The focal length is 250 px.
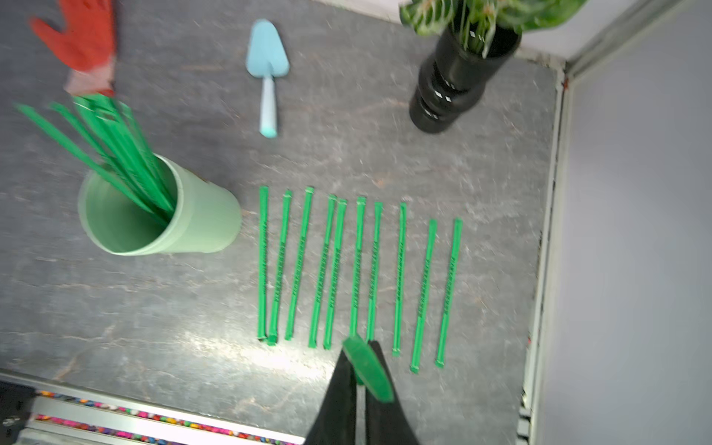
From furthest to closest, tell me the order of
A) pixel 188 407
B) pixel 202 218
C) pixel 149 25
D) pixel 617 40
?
1. pixel 149 25
2. pixel 617 40
3. pixel 188 407
4. pixel 202 218

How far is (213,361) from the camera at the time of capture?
15.44 inches

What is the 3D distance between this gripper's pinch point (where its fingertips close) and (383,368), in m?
0.023

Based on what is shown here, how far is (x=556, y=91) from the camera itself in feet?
1.630

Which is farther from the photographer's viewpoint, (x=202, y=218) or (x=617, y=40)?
(x=617, y=40)

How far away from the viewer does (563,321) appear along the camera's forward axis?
1.414 ft

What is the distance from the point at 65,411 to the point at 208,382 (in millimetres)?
205

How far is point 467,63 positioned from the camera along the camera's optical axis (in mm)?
283

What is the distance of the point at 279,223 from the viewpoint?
0.428 metres

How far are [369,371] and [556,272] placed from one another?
0.519 metres

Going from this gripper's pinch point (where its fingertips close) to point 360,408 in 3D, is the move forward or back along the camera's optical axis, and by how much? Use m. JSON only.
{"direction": "forward", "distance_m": 0.140}

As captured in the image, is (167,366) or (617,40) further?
(617,40)

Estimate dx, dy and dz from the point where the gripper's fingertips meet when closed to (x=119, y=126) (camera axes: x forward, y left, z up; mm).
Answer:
(139, 225, 129)

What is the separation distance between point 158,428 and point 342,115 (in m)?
0.553

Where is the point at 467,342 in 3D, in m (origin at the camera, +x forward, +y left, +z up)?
(0.424, -0.186, -0.199)

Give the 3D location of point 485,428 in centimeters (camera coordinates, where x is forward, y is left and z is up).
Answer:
(40.7, -20.8, -32.3)

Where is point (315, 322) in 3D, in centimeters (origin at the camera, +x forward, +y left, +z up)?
(40.7, 6.9, -16.2)

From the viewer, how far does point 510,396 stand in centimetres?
41.6

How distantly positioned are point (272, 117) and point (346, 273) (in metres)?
0.280

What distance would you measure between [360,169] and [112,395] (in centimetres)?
50.5

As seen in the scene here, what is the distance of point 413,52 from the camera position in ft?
1.598

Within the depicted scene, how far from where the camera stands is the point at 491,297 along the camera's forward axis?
436mm

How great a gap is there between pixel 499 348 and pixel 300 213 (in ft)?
1.319

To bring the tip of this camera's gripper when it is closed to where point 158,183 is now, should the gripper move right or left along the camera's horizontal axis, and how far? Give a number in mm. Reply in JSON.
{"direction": "left", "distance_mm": 231}

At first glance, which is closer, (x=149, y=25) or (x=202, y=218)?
(x=202, y=218)

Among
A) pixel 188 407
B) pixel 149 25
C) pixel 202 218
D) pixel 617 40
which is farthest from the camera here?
pixel 149 25

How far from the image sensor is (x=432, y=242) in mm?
440
